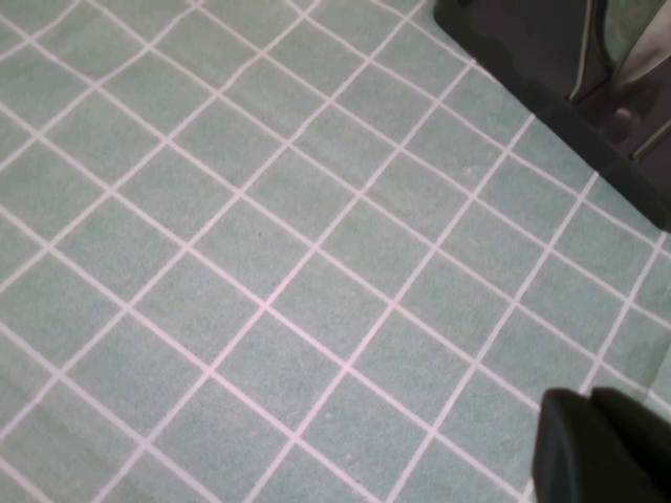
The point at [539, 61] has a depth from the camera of 38.9 centimetres.
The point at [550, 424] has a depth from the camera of 10.9 centimetres.
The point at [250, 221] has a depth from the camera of 31.6 centimetres.
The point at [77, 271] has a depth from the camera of 29.3 centimetres.
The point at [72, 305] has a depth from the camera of 28.6 centimetres.
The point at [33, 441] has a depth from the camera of 26.2 centimetres.
